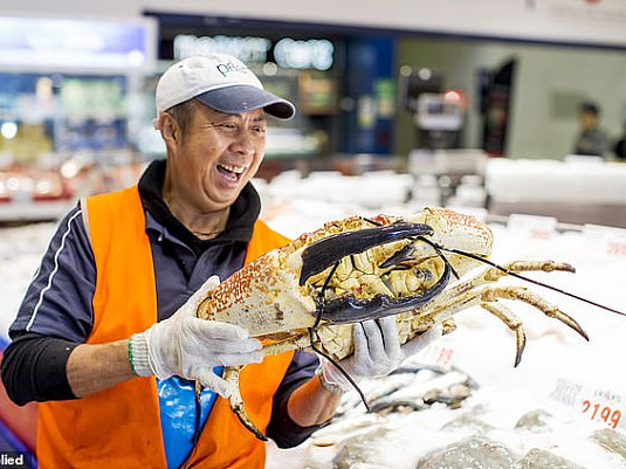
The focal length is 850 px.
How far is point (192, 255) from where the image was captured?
2.01 m

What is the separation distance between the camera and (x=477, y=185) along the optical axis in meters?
4.96

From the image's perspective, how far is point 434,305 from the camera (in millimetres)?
1624

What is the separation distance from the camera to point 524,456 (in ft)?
6.04

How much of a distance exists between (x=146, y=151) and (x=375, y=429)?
20.9ft

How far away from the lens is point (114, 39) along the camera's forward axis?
6.45m

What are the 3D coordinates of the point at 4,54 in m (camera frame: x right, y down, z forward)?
(-2.19, -1.28, 6.01)

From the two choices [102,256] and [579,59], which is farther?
[579,59]

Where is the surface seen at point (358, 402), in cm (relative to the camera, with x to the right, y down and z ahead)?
(13, 48, 244)

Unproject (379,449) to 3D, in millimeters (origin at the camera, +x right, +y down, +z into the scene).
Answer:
(160, 516, 2044)

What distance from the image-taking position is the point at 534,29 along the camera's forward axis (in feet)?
31.8

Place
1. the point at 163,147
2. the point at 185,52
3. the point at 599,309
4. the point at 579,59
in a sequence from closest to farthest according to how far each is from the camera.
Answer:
the point at 599,309 < the point at 163,147 < the point at 185,52 < the point at 579,59

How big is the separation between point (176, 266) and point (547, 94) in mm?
13779

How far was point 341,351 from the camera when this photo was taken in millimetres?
1690

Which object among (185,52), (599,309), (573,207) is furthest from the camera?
(185,52)

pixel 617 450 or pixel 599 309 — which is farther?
pixel 599 309

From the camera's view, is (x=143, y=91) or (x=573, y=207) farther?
(x=143, y=91)

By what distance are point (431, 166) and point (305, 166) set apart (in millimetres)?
1594

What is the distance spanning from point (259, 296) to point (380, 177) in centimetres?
356

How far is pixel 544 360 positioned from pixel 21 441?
69.1 inches

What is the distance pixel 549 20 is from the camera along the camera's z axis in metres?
9.77

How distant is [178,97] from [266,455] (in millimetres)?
954

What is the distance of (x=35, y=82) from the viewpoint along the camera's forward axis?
6746 millimetres
